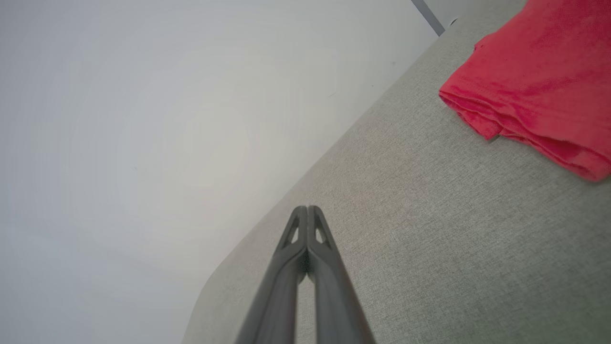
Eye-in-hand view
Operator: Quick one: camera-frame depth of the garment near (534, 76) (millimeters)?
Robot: 153 millimeters
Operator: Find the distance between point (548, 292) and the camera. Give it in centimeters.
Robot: 11.9 centimeters
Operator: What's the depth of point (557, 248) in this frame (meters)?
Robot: 0.124 meters
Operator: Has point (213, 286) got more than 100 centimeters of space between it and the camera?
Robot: no
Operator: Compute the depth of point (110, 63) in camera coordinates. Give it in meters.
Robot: 0.474 meters
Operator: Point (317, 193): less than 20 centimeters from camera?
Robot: no
